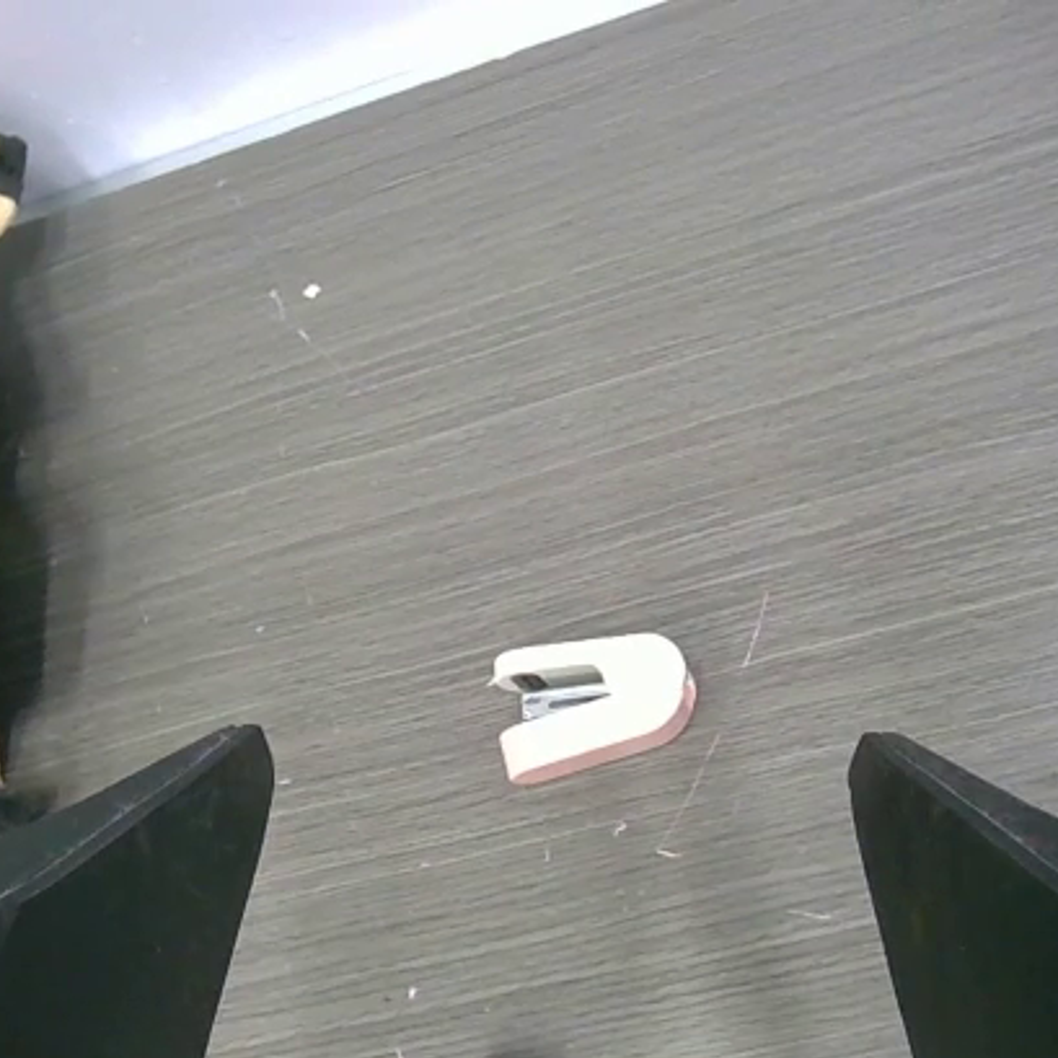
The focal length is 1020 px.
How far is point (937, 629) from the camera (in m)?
0.333
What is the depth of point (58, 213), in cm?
51.9
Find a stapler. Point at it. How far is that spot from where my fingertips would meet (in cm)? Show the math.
Where the fingertips would meet: pixel (555, 754), depth ≈ 14.9 cm
Stapler: pixel (588, 710), depth ≈ 32.6 cm
Forward = object depth - fingertip depth = 32.6 - 14.9 = 17.7 cm
Right of the fingertips ≈ 0.8 cm
Down from the fingertips ≈ 0.7 cm
Distance = √(forward² + right² + down²) = √(17.7² + 0.8² + 0.7²) = 17.7 cm
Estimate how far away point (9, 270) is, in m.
0.512
